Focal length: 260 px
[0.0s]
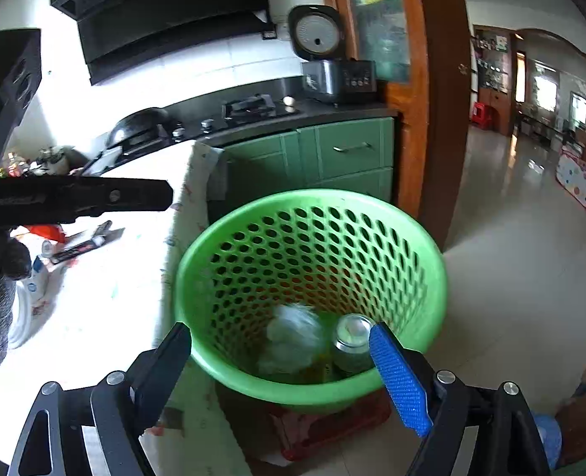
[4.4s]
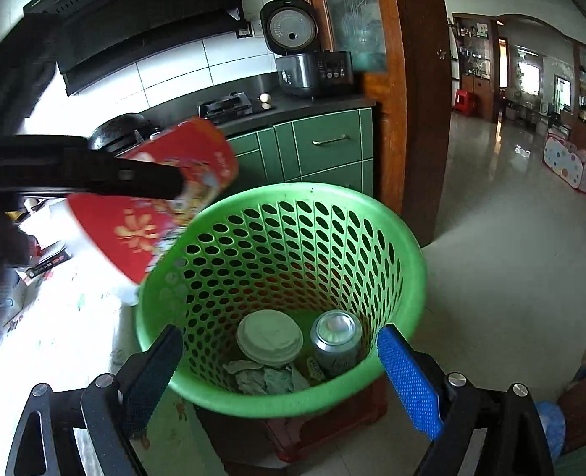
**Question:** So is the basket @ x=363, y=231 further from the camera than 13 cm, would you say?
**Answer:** Yep.

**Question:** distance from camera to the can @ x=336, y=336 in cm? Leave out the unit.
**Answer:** 29.9

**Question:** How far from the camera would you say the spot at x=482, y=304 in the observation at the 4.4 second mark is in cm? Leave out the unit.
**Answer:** 93.4

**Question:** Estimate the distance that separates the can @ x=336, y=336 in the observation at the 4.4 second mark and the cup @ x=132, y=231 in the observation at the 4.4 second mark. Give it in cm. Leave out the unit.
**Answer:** 25.8

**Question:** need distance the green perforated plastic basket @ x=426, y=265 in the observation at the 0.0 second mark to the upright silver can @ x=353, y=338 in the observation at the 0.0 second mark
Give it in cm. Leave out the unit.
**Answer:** 13.9

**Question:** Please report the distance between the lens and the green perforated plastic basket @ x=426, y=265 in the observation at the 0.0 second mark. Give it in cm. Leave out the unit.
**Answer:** 23.7

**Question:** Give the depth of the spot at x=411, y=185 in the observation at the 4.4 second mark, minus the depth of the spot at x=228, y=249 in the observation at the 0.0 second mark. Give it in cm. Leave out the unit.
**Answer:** 65.2

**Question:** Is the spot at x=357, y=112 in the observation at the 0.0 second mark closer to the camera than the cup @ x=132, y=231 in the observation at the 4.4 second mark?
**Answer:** Nope.

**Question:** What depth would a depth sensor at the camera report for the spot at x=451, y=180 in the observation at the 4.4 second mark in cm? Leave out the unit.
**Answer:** 177.9

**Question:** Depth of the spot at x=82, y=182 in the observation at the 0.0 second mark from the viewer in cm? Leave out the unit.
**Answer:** 8.1

